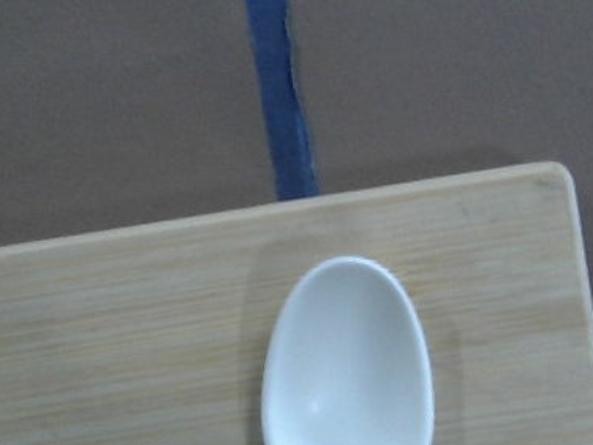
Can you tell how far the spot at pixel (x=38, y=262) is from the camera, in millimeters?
It's roughly 165 mm from the lens.
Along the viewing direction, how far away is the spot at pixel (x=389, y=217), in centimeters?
Depth: 16.6 cm.
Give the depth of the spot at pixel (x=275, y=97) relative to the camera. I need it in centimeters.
The depth is 18.1 cm.
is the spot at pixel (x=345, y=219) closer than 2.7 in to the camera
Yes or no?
no
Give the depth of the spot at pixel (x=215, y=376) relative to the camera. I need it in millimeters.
That's 164 mm.
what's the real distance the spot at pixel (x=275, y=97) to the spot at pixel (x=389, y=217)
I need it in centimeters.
It's about 4.2 cm.
